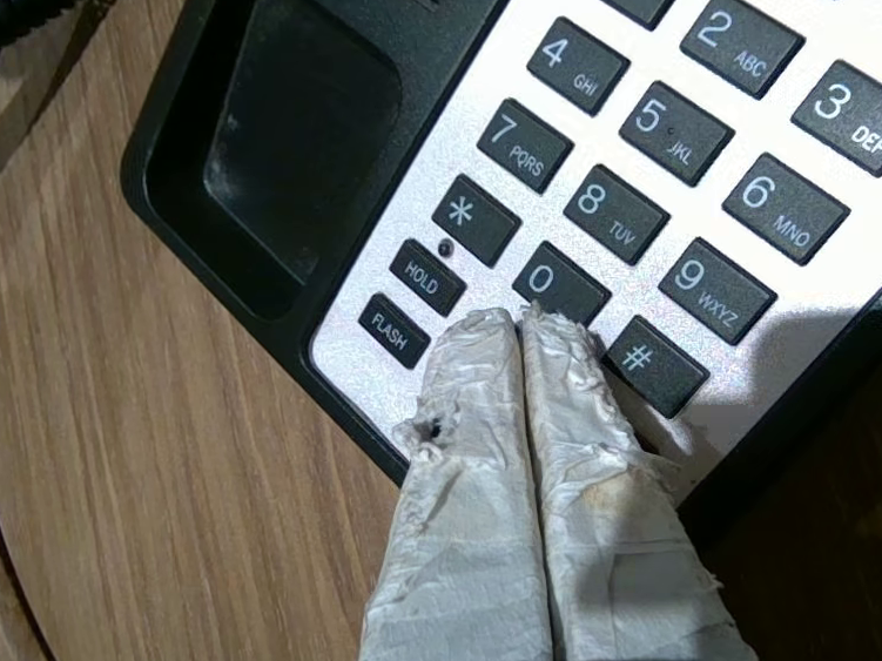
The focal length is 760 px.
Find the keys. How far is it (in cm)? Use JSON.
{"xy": [635, 190], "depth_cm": 12.6}
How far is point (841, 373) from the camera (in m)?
0.114
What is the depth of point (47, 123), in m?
0.239
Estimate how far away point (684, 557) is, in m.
0.081
